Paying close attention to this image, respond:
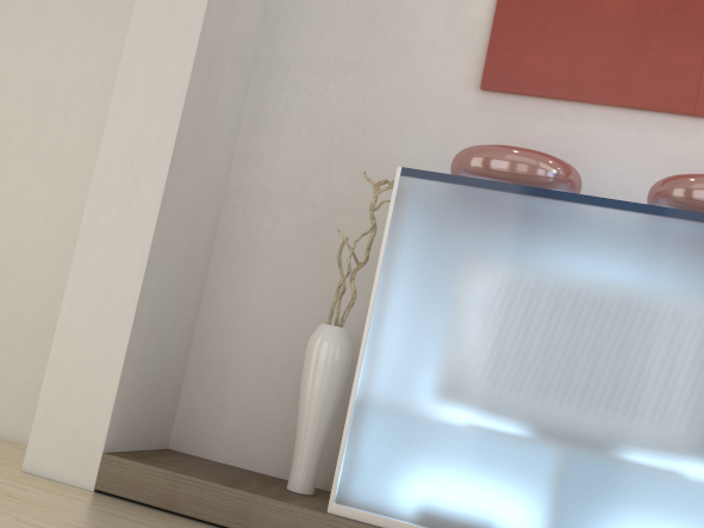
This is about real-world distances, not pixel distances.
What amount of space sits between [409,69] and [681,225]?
5.25 ft

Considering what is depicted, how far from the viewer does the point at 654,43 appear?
15.7ft

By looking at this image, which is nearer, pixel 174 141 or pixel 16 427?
pixel 174 141

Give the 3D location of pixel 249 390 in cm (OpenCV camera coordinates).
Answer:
(-49, 60, 501)

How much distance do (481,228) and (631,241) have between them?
1.82 feet

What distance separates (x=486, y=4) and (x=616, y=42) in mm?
627

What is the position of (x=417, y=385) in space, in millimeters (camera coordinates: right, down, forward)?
(250, 468, 4157)

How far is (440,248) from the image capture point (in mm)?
4212

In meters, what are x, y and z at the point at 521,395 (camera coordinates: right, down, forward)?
(0.63, 0.49, 4.07)

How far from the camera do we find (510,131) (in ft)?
16.1

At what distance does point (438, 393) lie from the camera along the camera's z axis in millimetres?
4137

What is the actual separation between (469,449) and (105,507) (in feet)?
4.65

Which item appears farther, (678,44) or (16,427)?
(16,427)

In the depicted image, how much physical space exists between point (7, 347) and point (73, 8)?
184 centimetres

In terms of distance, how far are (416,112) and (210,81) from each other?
3.26 ft

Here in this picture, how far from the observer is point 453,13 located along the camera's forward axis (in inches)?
199

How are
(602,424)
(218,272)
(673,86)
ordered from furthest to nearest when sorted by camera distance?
(218,272) > (673,86) > (602,424)

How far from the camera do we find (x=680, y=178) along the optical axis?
13.8 ft

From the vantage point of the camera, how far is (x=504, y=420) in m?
4.07

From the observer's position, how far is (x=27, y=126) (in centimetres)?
550

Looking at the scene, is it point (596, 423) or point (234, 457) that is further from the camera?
point (234, 457)

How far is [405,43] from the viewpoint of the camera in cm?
508

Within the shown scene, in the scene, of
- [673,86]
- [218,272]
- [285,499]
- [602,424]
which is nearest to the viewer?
[602,424]
